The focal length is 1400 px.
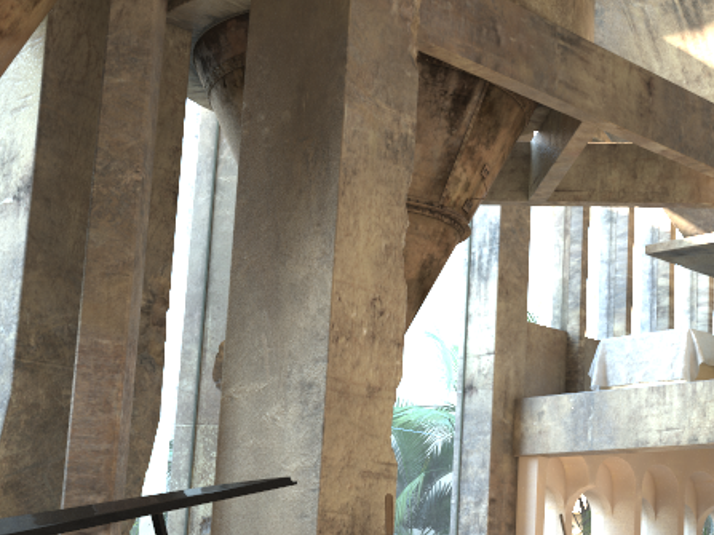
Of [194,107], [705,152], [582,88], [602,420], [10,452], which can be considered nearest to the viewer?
[10,452]

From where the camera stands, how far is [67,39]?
39.1 feet

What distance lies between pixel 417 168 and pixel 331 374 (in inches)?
155

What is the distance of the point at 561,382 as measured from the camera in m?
18.1

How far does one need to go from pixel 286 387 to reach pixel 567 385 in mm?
9752

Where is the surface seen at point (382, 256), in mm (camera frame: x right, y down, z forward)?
(169, -68, 9060)

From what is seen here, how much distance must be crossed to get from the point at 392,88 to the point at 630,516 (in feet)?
34.1

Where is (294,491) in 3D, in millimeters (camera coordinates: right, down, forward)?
(-379, 1374, 8633)

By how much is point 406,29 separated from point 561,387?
9422mm

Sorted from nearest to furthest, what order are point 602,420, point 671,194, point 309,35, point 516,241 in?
point 309,35, point 671,194, point 602,420, point 516,241

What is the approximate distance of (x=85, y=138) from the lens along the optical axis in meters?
11.9

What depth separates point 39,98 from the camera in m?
11.7

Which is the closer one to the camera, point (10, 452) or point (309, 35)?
point (309, 35)

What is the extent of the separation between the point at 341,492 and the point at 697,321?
12766 mm

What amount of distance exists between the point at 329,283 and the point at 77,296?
3524 mm

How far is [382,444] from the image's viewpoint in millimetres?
8834

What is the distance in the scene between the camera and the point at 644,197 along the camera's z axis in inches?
572

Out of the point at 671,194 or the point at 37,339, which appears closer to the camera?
the point at 37,339

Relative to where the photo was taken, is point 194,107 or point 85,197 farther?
point 194,107

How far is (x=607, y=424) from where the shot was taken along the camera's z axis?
16.1 m

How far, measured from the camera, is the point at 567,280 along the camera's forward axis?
18461mm

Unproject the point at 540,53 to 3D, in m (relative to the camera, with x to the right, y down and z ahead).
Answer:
(1.54, -1.78, 11.76)

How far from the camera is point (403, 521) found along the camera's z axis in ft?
190
